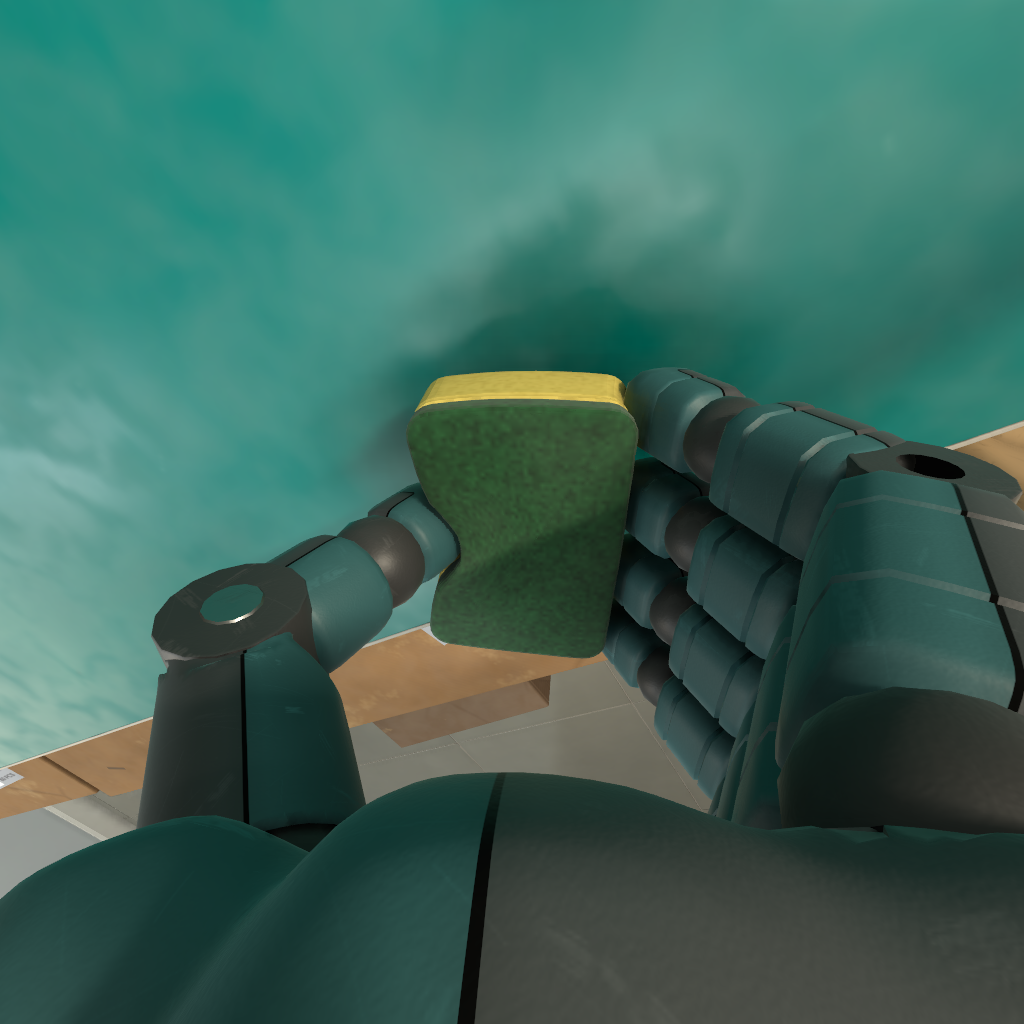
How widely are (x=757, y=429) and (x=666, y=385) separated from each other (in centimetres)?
3.4

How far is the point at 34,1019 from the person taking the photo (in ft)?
0.113

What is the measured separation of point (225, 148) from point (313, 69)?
1.47 inches

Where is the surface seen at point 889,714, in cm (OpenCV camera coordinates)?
(3.4, 1.8, 4.6)

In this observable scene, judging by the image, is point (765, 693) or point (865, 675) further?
point (765, 693)

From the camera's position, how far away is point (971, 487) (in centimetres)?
7.8

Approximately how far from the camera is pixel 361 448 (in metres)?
0.210

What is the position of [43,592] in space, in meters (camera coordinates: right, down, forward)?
(-0.266, 0.046, 0.288)

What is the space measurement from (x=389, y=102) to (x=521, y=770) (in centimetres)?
184.1

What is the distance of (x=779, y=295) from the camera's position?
0.160 metres

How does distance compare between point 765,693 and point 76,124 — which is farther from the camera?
point 76,124

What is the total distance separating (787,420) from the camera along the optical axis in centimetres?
10.4

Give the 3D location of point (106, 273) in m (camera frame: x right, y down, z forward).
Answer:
(-0.146, -0.086, 0.183)

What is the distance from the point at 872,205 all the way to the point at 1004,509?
119 millimetres

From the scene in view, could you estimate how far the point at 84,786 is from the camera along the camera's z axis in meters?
1.011

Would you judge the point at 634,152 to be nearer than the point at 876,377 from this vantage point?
Yes

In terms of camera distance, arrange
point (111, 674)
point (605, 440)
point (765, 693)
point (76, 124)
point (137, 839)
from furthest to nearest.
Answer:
point (111, 674), point (76, 124), point (605, 440), point (765, 693), point (137, 839)

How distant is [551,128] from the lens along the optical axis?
144 mm

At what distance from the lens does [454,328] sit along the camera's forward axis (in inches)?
7.02

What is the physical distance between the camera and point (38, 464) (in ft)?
0.774

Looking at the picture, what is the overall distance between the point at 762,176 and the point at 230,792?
0.191 m

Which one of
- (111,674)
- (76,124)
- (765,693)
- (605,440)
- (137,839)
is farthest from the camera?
(111,674)

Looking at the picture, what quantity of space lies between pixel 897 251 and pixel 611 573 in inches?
5.03
